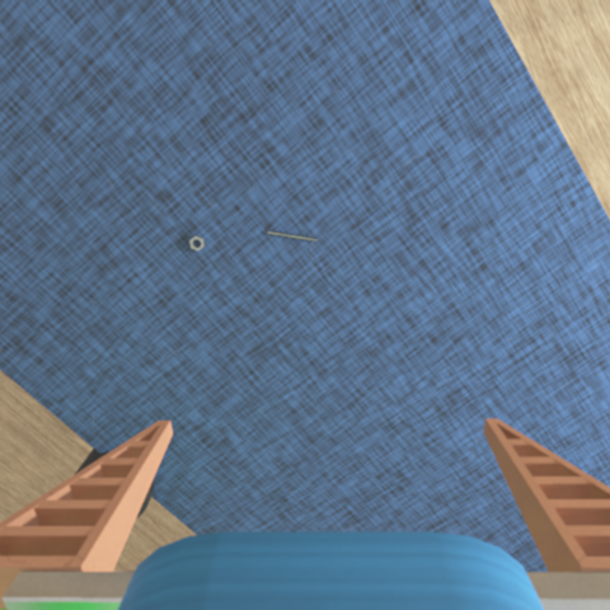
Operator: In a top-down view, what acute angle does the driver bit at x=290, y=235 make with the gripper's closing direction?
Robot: Approx. 10 degrees
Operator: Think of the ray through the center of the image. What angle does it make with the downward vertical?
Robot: Approx. 18 degrees
